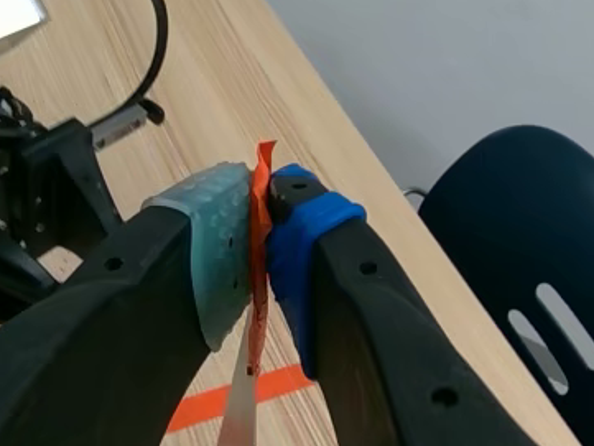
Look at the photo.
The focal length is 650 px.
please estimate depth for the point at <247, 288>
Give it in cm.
12.3 centimetres
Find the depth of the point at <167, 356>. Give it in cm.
9.6 centimetres
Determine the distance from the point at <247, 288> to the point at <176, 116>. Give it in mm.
535 millimetres
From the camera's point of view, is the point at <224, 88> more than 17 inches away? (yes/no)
yes
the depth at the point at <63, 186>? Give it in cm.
24.0 centimetres
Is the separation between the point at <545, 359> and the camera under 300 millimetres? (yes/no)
no
